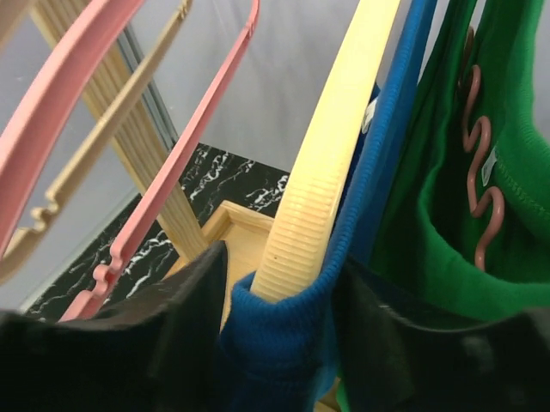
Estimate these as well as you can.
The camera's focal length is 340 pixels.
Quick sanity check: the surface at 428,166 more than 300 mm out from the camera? no
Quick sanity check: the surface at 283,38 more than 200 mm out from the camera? yes
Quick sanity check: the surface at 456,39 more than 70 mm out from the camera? yes
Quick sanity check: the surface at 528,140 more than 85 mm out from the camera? yes
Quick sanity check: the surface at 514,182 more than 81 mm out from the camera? yes
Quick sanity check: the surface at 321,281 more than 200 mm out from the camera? no
